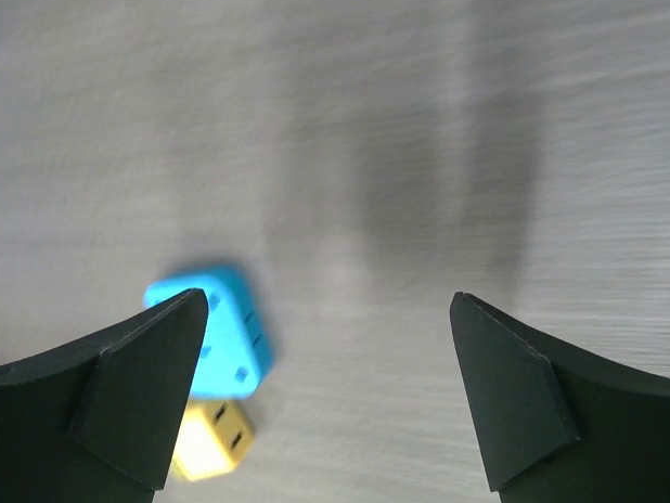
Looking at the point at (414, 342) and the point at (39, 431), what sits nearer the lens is the point at (39, 431).
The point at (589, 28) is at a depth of 129 millimeters.
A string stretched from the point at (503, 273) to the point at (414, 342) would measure 49 millimeters.
